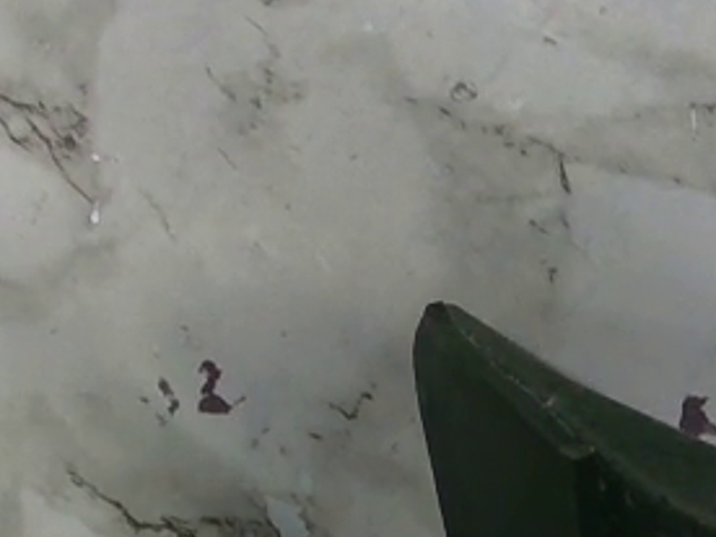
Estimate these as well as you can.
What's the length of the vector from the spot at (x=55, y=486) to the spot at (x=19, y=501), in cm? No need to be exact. around 1 cm
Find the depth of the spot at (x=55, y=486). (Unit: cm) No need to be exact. around 20 cm
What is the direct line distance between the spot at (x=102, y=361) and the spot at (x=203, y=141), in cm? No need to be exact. around 5 cm
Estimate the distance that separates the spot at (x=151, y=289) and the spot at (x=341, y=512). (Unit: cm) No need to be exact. around 5 cm
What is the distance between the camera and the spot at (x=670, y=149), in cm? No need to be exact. around 16 cm
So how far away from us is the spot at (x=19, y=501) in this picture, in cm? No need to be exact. around 20 cm
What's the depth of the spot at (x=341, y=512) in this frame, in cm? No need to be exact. around 18 cm
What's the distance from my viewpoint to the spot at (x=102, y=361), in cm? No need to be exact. around 19 cm
